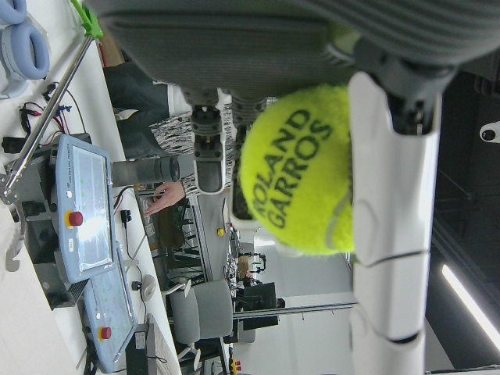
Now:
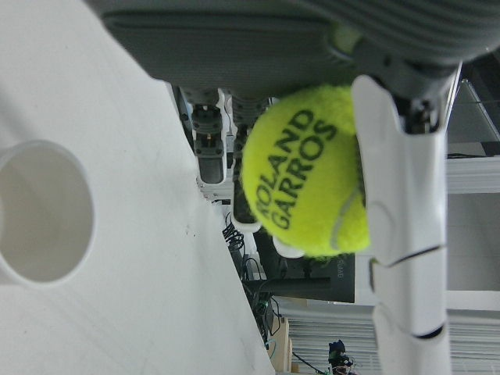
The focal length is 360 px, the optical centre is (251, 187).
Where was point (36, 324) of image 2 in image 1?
out of view
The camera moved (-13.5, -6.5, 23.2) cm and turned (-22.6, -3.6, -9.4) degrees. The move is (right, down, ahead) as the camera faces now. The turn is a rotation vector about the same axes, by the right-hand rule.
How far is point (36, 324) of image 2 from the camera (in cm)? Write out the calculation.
In image 1: out of view, so can't triangulate
Depth by eye ~ 33.0 cm
